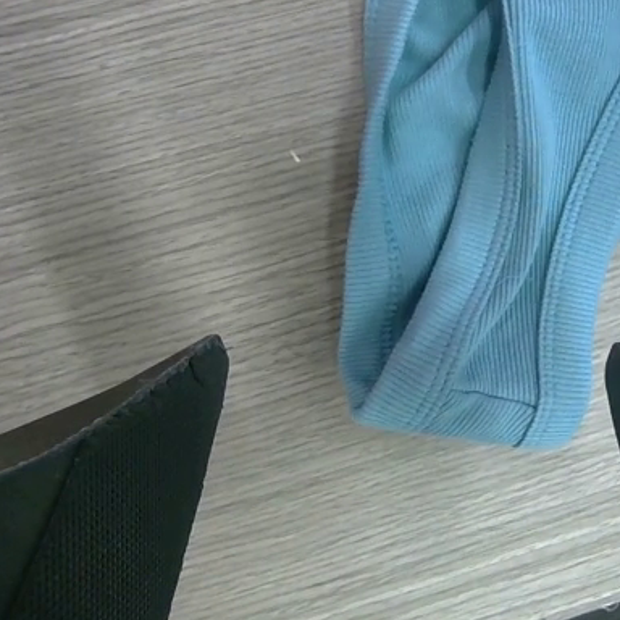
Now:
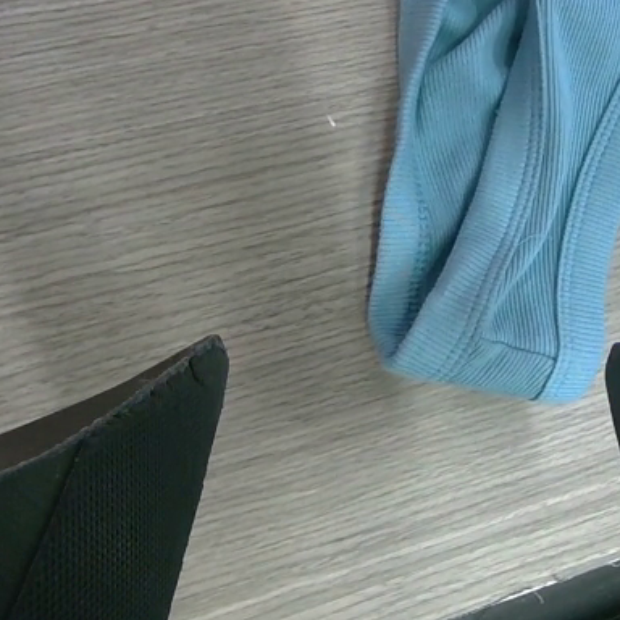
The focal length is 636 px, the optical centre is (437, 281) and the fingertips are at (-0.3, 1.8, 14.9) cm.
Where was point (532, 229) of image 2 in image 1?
[510, 269]
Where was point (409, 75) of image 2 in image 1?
[372, 104]
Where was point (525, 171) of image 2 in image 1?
[502, 206]
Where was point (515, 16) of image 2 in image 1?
[490, 36]
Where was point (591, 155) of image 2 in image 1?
[578, 183]
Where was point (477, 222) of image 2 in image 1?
[449, 262]
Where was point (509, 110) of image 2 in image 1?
[484, 139]
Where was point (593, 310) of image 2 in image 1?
[578, 353]
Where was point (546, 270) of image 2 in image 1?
[527, 311]
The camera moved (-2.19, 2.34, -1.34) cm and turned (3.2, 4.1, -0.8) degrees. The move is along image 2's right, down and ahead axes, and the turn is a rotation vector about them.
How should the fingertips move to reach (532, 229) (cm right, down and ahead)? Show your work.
Same point in image 1: (510, 269)
Lens distortion: small
Without the rotation = (510, 269) rotated by (-3.2, -4.1, 0.8) degrees = (464, 305)
Disparity in y = 305 - 229 = 76 px
Pixels from centre = 305 - 281 = 24 px
Depth = (focal length * move down - pixels from centre * move ahead) / disparity = (636 * 2.34 - 24 * (-1.34)) / 76 = (1488.24 - (-32.16)) / 76 = 1520.4 / 76 = 20.0 cm
Right of the camera = (x - centre x) * depth / focal length = (532 - 437) * 20.0 / 636 = 3.0 cm
Down from the camera = (y - centre y) * depth / focal length = (229 - 281) * 20.0 / 636 = -1.6 cm
From the fingertips = (right, down, depth) - fingertips = (3.0, -1.6, 20.0) - (-0.3, 1.8, 14.9) = (3.3, -3.4, 5.1) cm
Would closing now pinch that exact spot? no
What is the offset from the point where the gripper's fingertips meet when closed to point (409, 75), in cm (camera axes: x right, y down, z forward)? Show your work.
Same point in image 1: (372, 104)
Lens distortion: small
Without the rotation = (372, 104) rotated by (-3.2, -4.1, 0.8) degrees = (329, 139)
Disparity in x = 329 - 409 = -80 px
Pixels from centre = 329 - 437 = -108 px
Depth = (focal length * move right - pixels from centre * move ahead) / disparity = (636 * (-2.19) - (-108) * (-1.34)) / (-80) = (-1392.84 - 144.72) / (-80) = -1537.56 / (-80) = 19.2 cm
Right of the camera = (x - centre x) * depth / focal length = (409 - 437) * 19.2 / 636 = -0.8 cm
Down from the camera = (y - centre y) * depth / focal length = (75 - 281) * 19.2 / 636 = -6.2 cm
From the fingertips = (right, down, depth) - fingertips = (-0.8, -6.2, 19.2) - (-0.3, 1.8, 14.9) = (-0.5, -8.0, 4.3) cm
Would closing now pinch that exact spot? no
